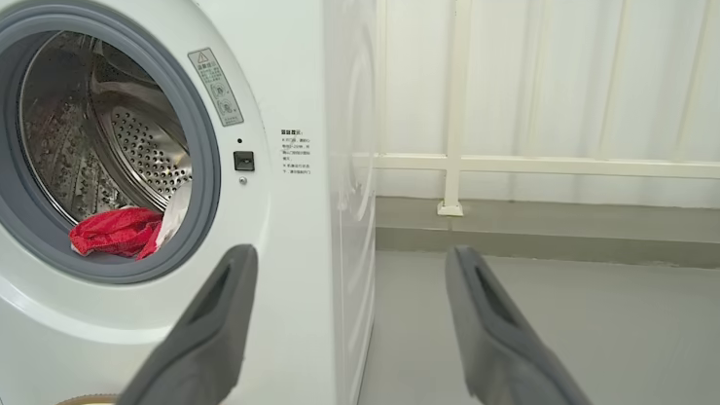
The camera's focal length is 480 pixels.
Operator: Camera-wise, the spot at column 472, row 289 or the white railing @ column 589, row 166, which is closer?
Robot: The spot at column 472, row 289
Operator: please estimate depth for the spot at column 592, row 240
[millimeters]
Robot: 1293 mm
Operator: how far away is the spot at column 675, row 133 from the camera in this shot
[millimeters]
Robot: 1381 mm
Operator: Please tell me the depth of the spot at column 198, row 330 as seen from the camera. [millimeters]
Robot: 82 mm
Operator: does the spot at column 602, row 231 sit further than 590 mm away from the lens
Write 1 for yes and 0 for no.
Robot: 1
